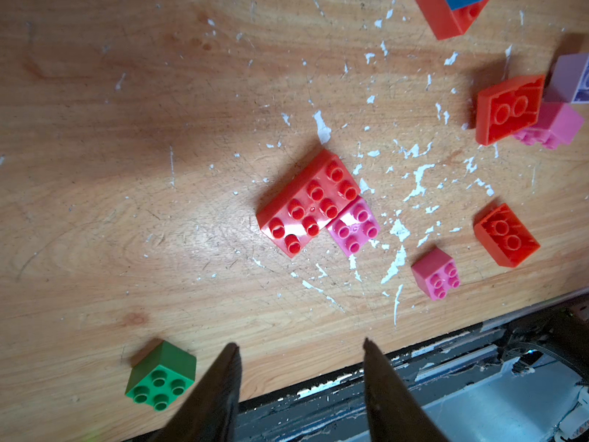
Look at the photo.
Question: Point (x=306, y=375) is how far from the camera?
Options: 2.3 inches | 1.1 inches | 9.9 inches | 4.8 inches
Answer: 9.9 inches

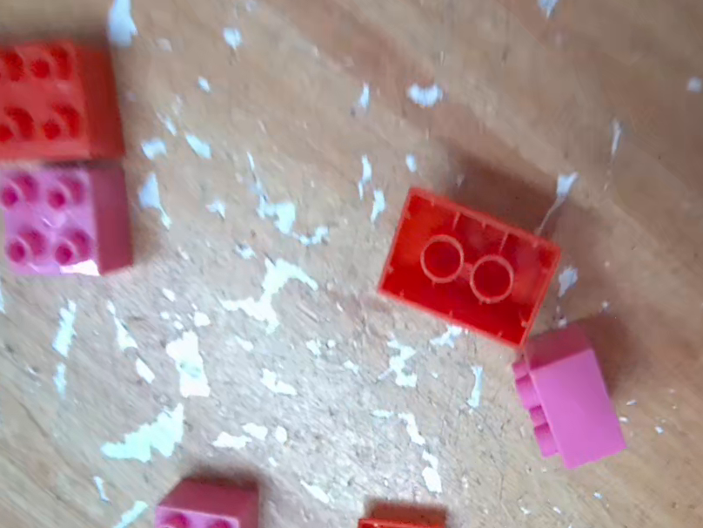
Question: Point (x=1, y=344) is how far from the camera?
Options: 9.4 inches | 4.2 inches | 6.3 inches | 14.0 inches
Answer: 9.4 inches

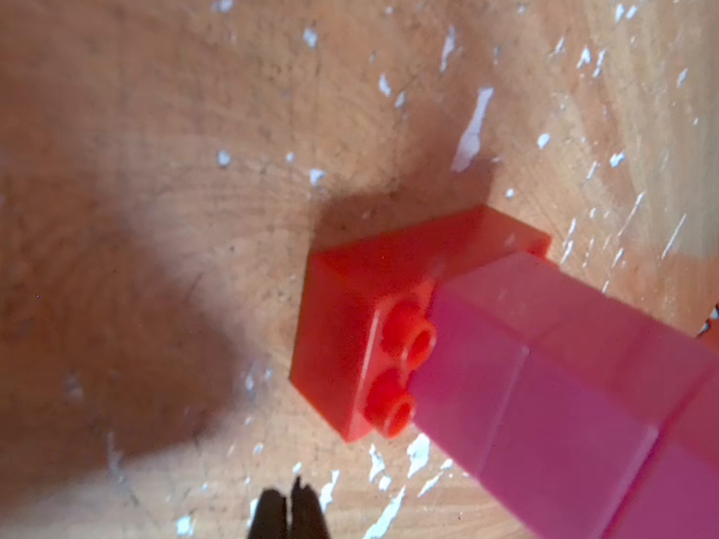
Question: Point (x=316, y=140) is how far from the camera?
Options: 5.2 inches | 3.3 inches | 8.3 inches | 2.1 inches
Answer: 3.3 inches

